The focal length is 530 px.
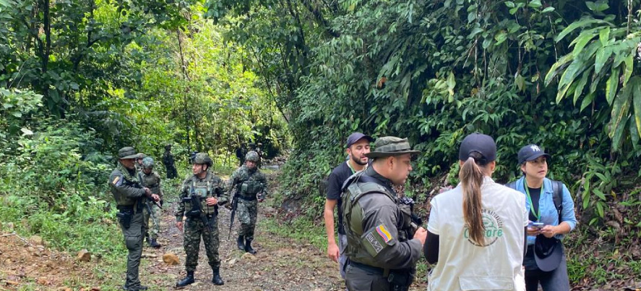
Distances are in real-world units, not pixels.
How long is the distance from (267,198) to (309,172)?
298cm

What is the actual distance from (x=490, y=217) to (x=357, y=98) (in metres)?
8.41

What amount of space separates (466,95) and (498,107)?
94 centimetres

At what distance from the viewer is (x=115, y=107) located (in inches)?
531

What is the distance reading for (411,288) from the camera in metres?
6.82

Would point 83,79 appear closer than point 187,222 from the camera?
No

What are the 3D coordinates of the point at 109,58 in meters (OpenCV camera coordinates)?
(-5.28, -2.16, 13.03)

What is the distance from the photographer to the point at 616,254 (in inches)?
235

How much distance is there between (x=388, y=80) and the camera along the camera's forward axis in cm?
975

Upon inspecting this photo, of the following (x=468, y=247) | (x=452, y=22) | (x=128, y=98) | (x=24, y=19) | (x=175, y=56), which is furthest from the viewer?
(x=175, y=56)

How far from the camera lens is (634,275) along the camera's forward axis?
5.63m

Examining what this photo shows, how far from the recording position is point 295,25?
44.5 feet

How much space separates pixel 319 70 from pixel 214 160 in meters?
12.6

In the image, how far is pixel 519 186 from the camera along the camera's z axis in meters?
3.91

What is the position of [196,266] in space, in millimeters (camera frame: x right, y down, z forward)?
(-1706, 1651, 7196)

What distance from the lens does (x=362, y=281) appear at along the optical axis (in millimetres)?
3116

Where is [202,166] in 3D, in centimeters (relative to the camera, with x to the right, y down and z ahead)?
(-160, 28, 710)

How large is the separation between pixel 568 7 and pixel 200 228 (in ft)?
19.5

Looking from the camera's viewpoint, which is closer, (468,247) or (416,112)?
(468,247)

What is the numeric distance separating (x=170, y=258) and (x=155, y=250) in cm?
124

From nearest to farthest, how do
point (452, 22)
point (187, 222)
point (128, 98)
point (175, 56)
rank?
point (187, 222)
point (452, 22)
point (128, 98)
point (175, 56)

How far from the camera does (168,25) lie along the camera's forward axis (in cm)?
1302
